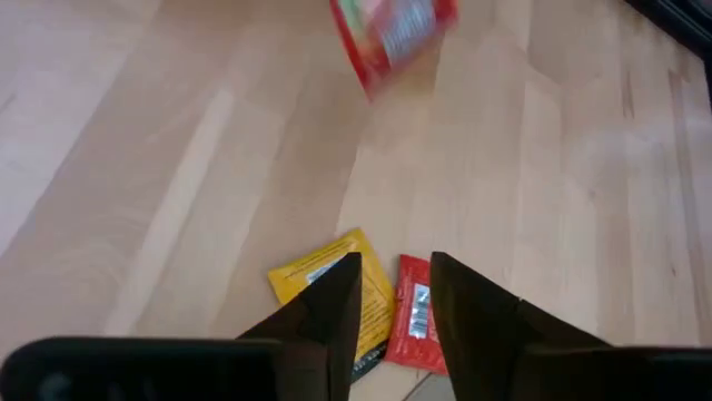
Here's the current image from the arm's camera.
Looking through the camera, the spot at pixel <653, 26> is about 47.7 cm away.
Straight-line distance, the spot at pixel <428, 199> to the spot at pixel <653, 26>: 47.3 cm.
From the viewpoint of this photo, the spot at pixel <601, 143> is 35.7 cm away.
